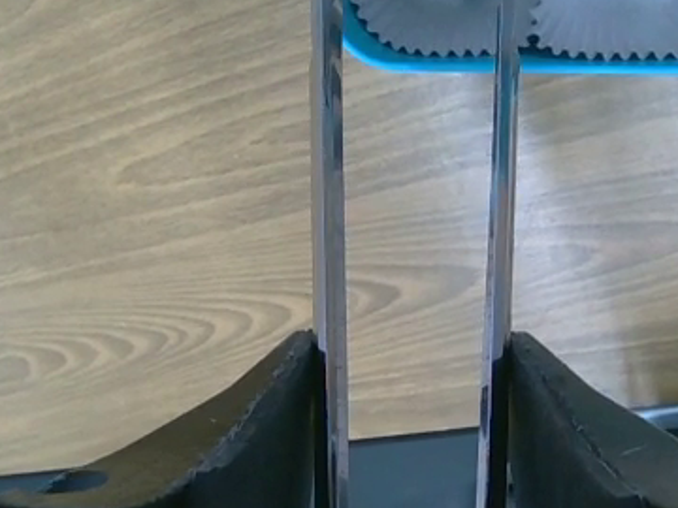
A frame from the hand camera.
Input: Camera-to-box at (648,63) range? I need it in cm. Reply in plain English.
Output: About 20.3 cm.
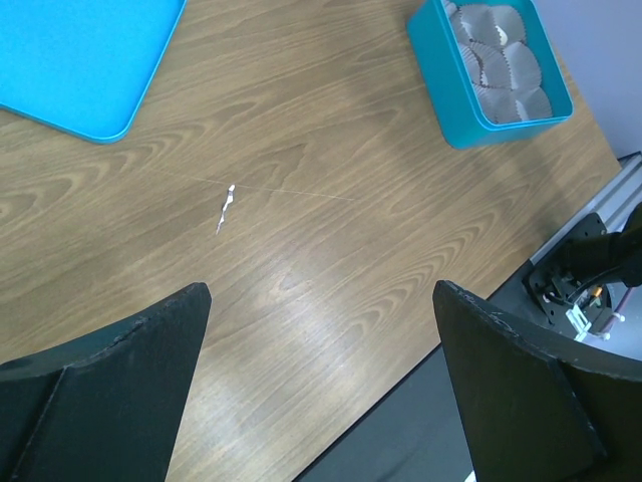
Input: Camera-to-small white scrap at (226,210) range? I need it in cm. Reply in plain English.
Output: About 35.2 cm.
